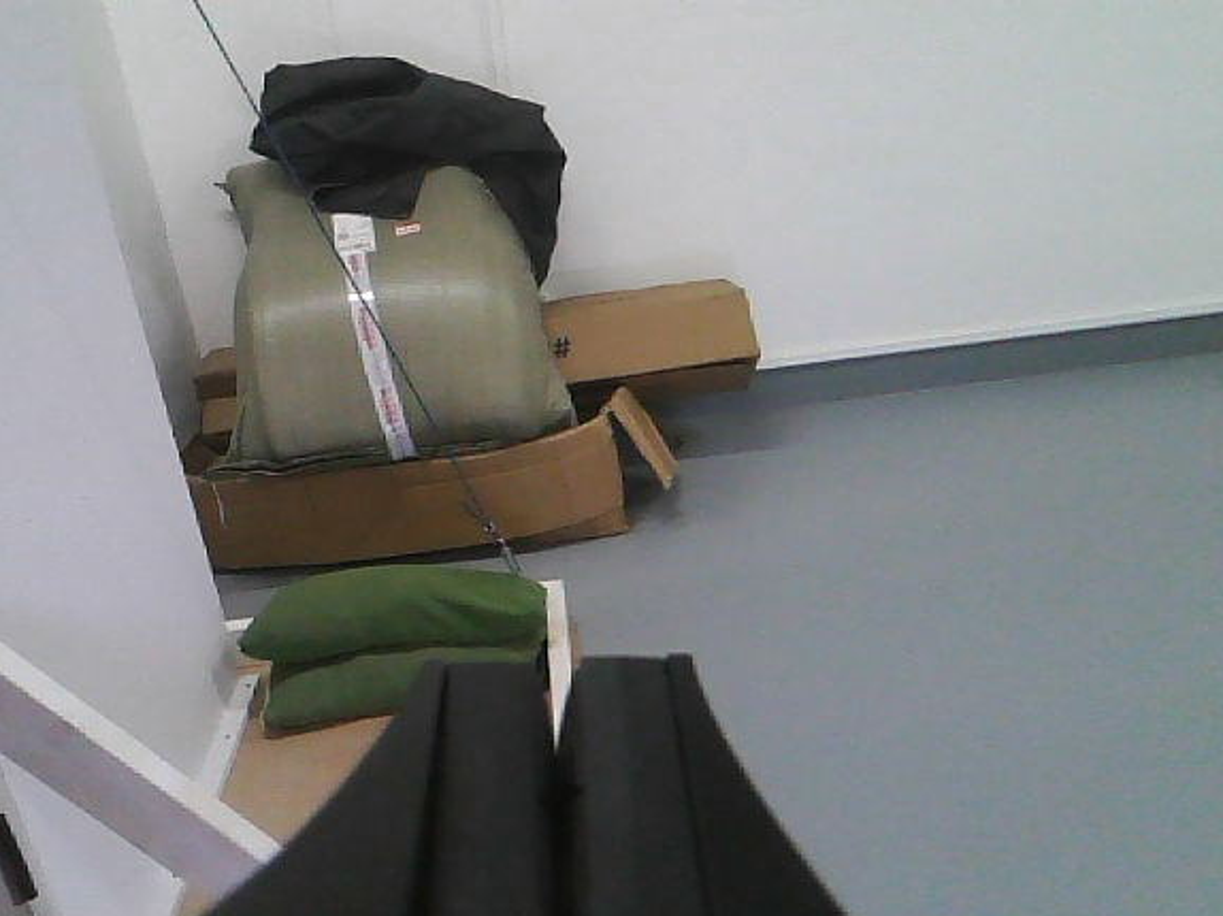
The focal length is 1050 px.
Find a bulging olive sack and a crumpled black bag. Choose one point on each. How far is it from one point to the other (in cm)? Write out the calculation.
Bulging olive sack: at (397, 299), depth ~ 191.6 cm
Crumpled black bag: at (410, 128), depth ~ 201.7 cm
Difference in the image plane ~ 34.0 cm
Depth difference = 201.7 - 191.6 = 10.1 cm
Straight-line distance = sqrt(difference in the image plane**2 + depth difference**2) = sqrt(34.0**2 + 10.1**2) = 35.5 cm
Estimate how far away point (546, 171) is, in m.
2.13
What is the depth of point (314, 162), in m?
2.05
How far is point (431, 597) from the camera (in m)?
1.59
